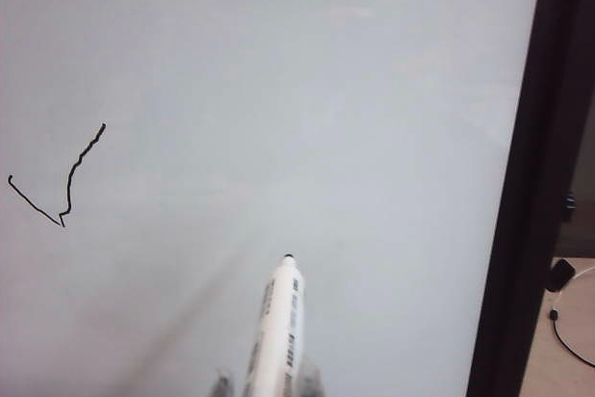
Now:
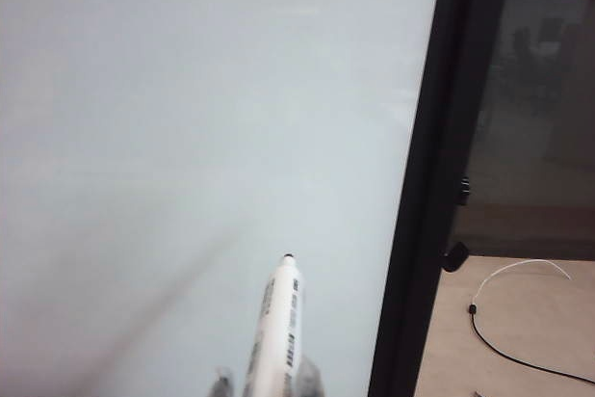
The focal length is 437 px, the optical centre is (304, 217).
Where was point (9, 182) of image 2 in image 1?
[119, 213]
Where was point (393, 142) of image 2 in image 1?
[488, 158]
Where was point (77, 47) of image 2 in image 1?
[179, 87]
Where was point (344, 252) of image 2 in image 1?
[436, 272]
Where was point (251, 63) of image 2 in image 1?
[342, 89]
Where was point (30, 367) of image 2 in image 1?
[136, 382]
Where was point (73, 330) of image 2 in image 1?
[175, 347]
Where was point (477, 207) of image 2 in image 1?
hidden
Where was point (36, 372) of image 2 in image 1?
[141, 386]
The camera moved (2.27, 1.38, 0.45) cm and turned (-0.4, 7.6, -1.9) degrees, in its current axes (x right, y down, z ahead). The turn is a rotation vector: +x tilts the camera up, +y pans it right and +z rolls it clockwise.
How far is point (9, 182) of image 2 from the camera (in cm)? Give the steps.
Match in image 1: (119, 213)
Lens distortion: small
Without the rotation = (119, 213) rotated by (0.4, -7.6, 1.9) degrees = (46, 202)
Shift in x = 46 − 9 = 37 px
Pixels from centre = 46 − 304 = -258 px
Depth = (focal length × move right − pixels from centre × move ahead) / shift = (437 × 2.27 − (-258) × 0.45) / 37 = (991.99 − (-116.1)) / 37 = 1108.09 / 37 = 29.9 cm
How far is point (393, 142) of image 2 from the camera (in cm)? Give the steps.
Match in image 1: (488, 158)
Lens distortion: small
Without the rotation = (488, 158) rotated by (0.4, -7.6, 1.9) degrees = (425, 163)
Shift in x = 425 − 393 = 32 px
Pixels from centre = 425 − 304 = 121 px
Depth = (focal length × move right − pixels from centre × move ahead) / shift = (437 × 2.27 − 121 × 0.45) / 32 = (991.99 − 54.45) / 32 = 937.54 / 32 = 29.3 cm
